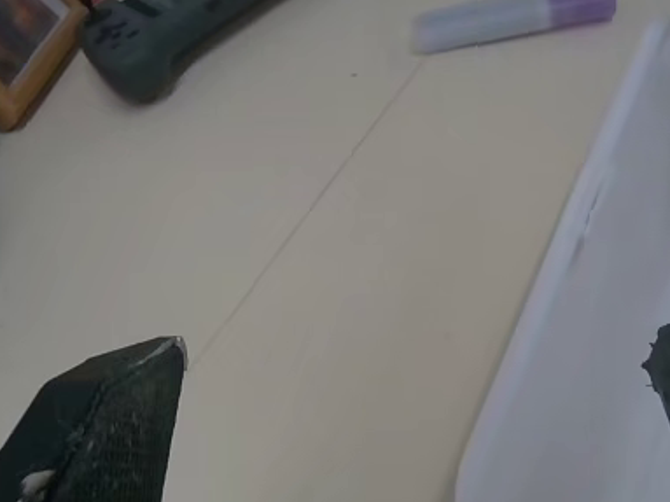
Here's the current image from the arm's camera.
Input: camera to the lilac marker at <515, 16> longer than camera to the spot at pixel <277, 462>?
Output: Yes.
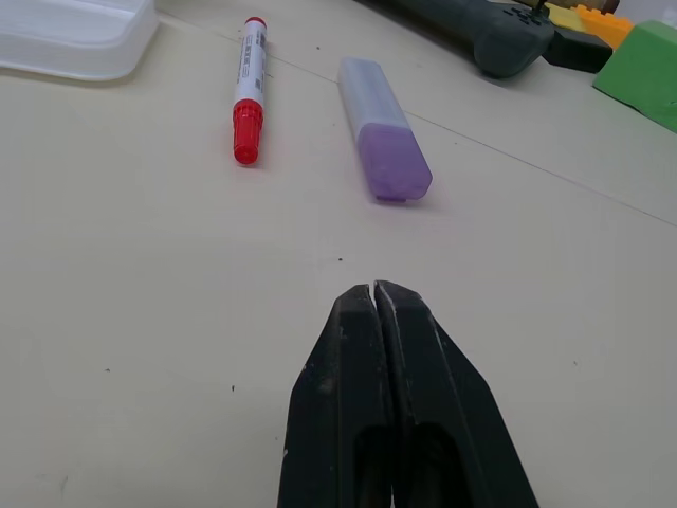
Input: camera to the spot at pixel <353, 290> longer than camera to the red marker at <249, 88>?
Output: No.
